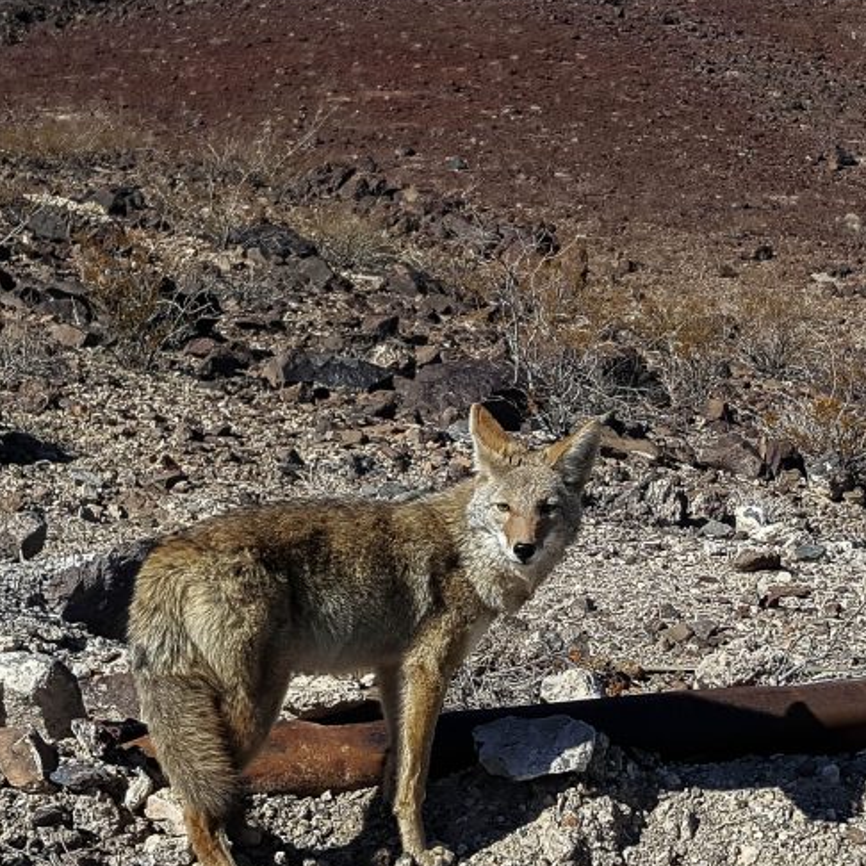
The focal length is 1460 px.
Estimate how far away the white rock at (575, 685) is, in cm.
546.1
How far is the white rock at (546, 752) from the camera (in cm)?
426.2
